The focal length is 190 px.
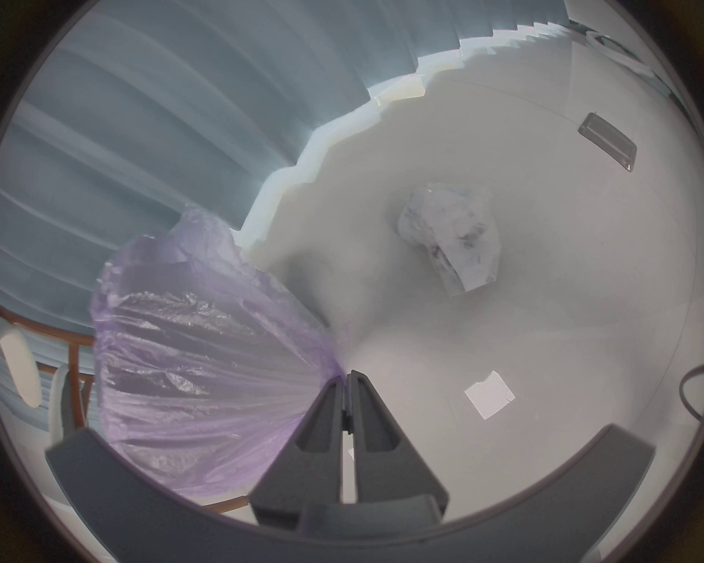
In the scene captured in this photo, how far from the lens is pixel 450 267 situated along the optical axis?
0.533 feet

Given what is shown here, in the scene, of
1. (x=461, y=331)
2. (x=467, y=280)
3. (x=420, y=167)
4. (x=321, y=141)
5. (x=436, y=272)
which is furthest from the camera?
(x=321, y=141)

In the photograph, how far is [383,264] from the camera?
252 millimetres

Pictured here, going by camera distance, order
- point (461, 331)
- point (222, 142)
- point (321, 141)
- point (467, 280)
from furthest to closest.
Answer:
point (321, 141), point (222, 142), point (461, 331), point (467, 280)

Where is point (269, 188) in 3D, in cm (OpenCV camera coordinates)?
(-22.6, -25.6, 46.9)

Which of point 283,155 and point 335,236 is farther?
point 283,155

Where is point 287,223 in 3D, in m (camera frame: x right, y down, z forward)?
(-0.136, -0.125, 0.385)

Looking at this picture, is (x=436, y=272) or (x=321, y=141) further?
(x=321, y=141)

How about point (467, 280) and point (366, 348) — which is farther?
point (366, 348)

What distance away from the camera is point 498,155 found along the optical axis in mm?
198

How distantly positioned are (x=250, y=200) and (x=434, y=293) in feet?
1.581

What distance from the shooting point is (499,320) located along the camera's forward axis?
0.540ft

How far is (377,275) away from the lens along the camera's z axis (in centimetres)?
25.2

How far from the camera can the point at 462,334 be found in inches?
7.12

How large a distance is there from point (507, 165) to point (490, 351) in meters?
0.245

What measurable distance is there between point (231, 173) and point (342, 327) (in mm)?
445

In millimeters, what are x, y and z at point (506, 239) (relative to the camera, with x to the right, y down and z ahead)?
(180, -49, 178)

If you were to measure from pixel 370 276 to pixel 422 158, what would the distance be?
0.210 m

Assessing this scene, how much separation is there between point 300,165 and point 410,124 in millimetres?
281

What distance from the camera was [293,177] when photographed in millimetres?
427

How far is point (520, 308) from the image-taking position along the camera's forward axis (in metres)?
0.155

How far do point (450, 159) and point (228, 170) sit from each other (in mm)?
472

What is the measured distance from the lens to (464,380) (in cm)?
16.6
